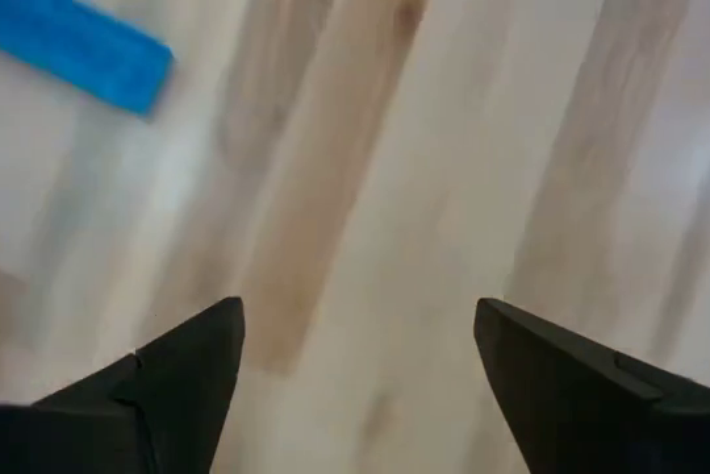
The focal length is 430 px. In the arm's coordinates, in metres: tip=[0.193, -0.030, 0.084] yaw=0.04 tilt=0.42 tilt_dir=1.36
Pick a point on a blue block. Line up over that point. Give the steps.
Blue block: at (50, 46)
Where the gripper would land: (327, 291)
Offset right in the image: about -0.118 m
Offset up in the image: about 0.104 m
Image right, in the arm's axes = (cos(yaw), sin(yaw)) = (cos(0.04), sin(0.04)) = (0.999, 0.040)
Image up, in the arm's axes = (-sin(yaw), cos(yaw)) = (-0.040, 0.999)
Move = offset right * image right + offset up * image up = -0.118 * (0.999, 0.040) + 0.104 * (-0.040, 0.999) = (-0.122, 0.099) m
Target = tip + move = (0.193, -0.030) + (-0.122, 0.099) = (0.071, 0.069) m
Length of the move = sqrt((-0.122)^2 + 0.099^2) = 0.157 m
Lined up to begin with (within 0.02 m)? 0.157 >= 0.02, so no
